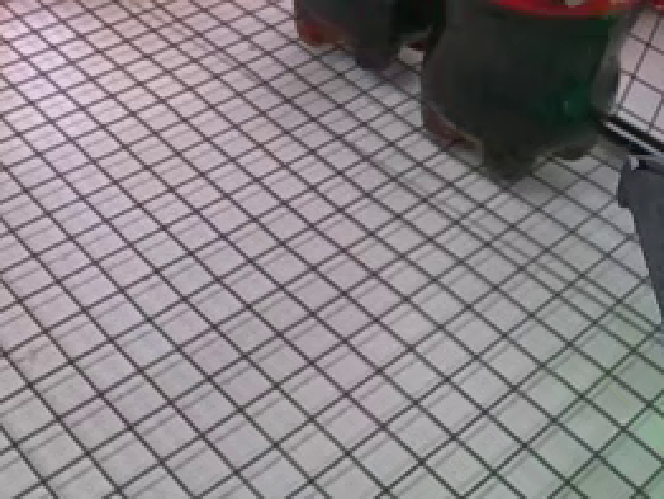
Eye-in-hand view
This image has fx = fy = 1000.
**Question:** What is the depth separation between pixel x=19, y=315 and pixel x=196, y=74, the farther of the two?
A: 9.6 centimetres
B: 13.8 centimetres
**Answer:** A

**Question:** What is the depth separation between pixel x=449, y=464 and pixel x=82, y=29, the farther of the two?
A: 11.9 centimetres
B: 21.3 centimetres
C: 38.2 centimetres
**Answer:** A

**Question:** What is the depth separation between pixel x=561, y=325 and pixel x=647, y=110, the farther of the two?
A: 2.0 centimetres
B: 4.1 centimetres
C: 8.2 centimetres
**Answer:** C

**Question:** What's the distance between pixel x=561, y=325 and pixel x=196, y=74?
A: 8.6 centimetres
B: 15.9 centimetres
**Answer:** B

